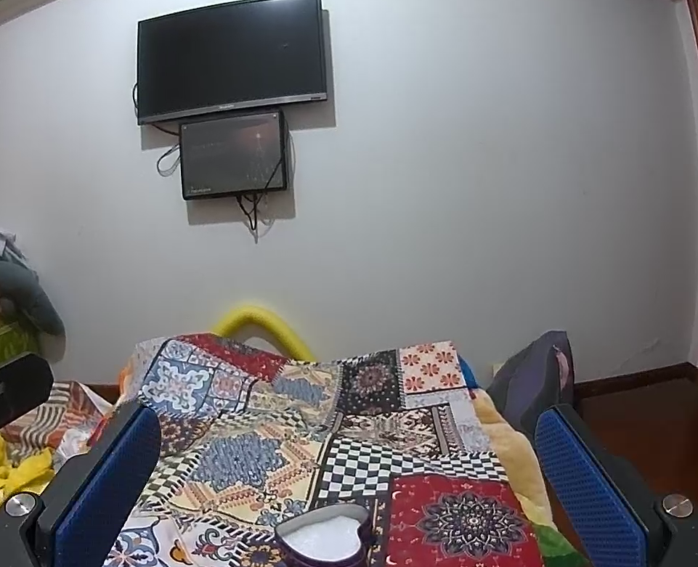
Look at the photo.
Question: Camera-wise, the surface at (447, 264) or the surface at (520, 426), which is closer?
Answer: the surface at (520, 426)

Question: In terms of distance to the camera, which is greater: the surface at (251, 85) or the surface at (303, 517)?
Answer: the surface at (251, 85)

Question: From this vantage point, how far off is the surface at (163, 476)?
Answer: 51 cm

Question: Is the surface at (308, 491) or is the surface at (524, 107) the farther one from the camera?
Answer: the surface at (524, 107)

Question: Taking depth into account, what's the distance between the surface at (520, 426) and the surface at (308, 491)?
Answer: 113 cm

